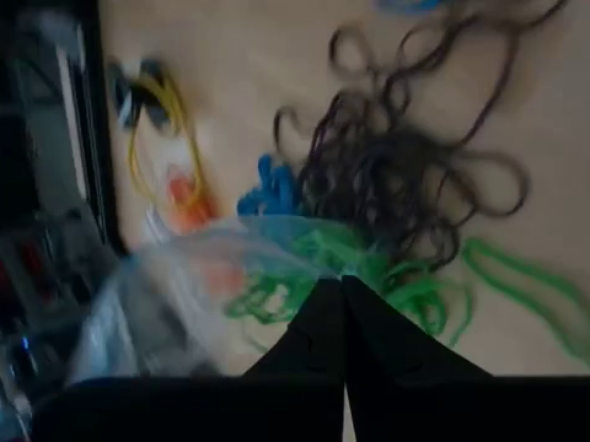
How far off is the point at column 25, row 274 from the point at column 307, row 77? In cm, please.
408.2 cm.
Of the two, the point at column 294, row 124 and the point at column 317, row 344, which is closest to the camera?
The point at column 317, row 344.
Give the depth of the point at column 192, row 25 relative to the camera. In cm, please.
33.0 cm.
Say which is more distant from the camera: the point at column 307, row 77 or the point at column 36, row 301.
The point at column 36, row 301.
